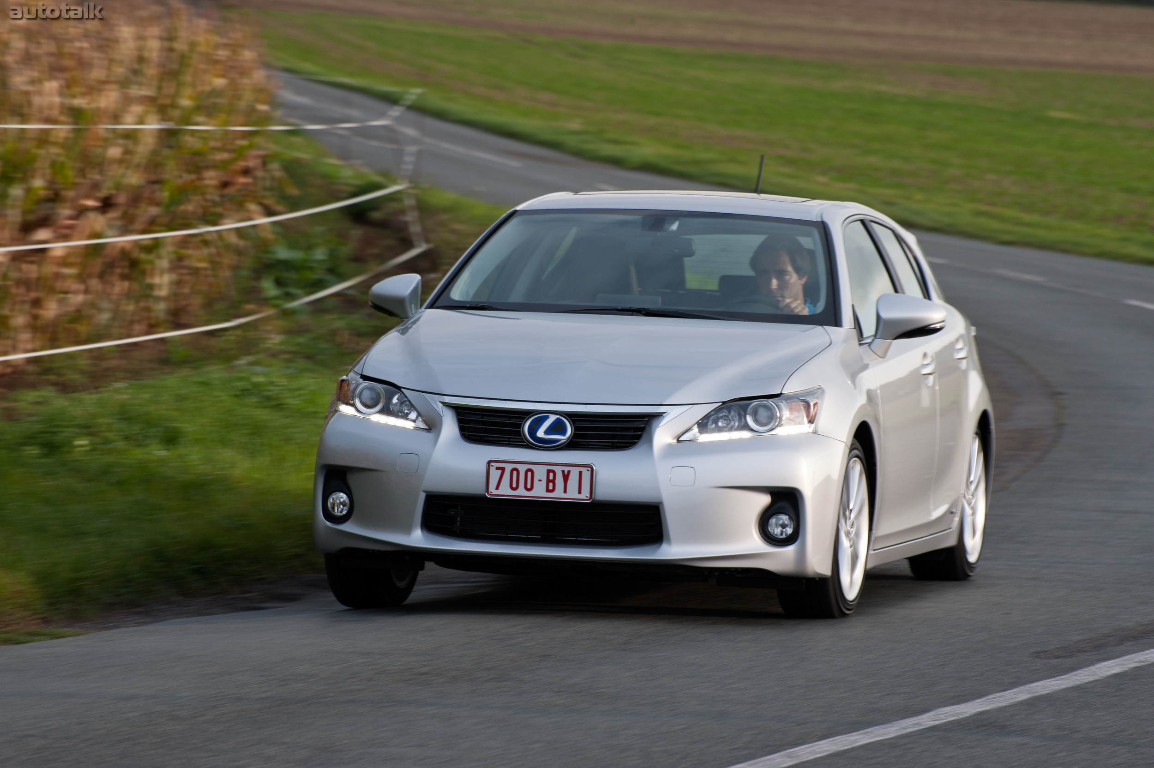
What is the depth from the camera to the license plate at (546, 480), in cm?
2246.4
